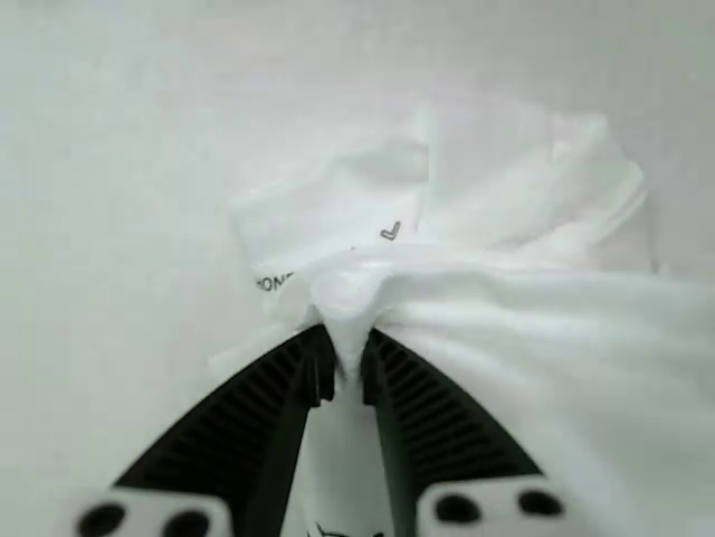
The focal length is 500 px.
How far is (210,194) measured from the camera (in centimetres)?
15.8

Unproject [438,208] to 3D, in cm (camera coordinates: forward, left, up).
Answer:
(14.2, -2.3, 1.7)

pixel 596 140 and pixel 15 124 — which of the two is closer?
pixel 596 140

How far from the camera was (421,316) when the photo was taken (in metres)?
0.146

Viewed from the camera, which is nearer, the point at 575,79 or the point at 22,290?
the point at 575,79

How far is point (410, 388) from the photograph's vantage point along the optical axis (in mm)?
109

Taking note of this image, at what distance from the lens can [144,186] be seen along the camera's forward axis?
16.1 centimetres

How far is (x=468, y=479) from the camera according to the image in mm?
84

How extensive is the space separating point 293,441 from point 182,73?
10.7cm

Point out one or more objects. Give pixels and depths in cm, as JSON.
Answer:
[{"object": "white shirt", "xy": [480, 257], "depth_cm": 14.1}]

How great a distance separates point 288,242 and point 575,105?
0.287 feet

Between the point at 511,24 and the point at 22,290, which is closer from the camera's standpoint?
the point at 511,24

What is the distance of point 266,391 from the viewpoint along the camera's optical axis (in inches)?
4.20

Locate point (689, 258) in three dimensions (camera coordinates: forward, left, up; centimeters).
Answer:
(14.1, -9.2, 0.3)

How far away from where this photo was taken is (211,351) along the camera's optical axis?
0.589ft

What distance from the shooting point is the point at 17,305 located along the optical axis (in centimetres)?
18.7

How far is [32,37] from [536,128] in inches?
5.82
